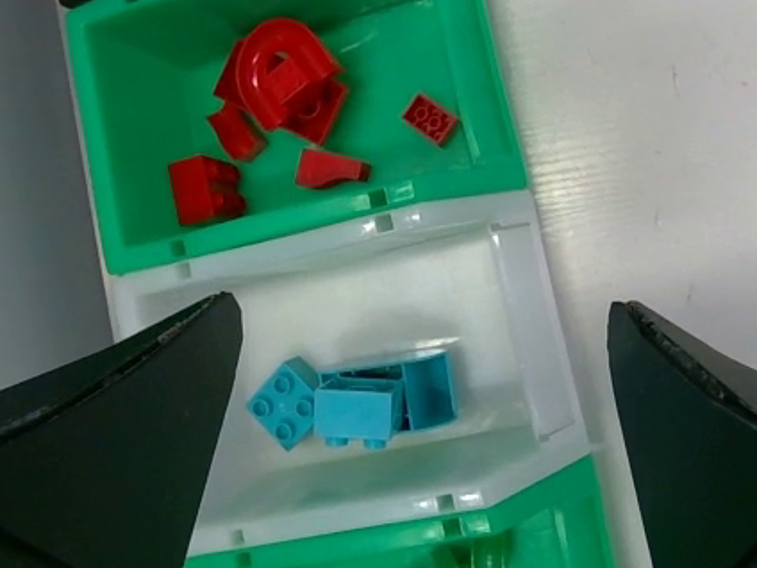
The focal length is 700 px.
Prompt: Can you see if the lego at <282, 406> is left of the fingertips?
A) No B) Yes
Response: B

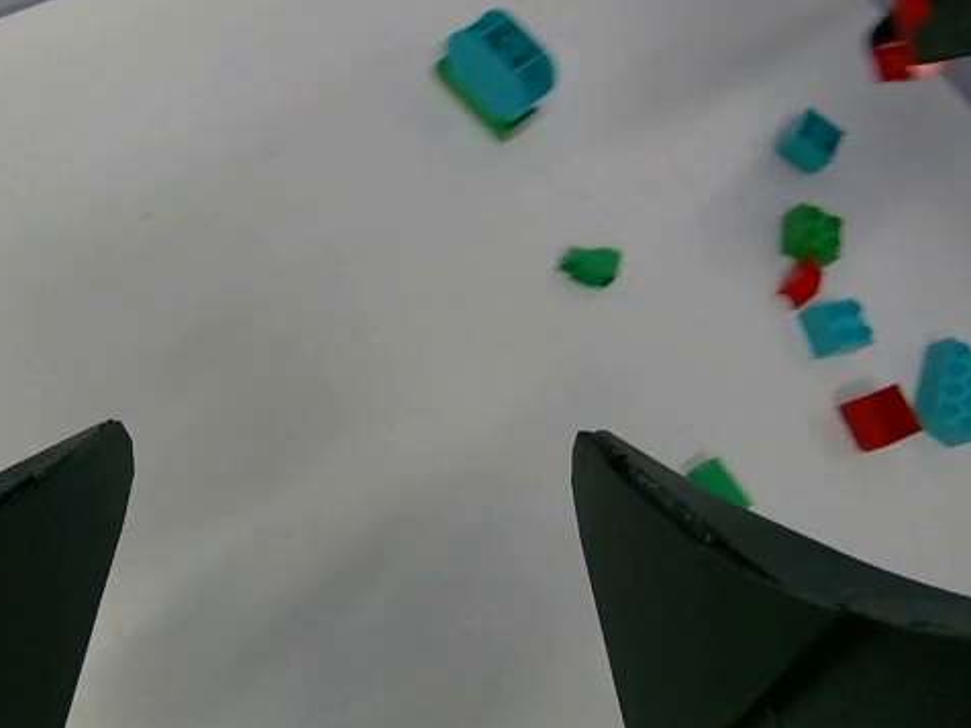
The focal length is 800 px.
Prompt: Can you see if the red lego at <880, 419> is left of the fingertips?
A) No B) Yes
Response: A

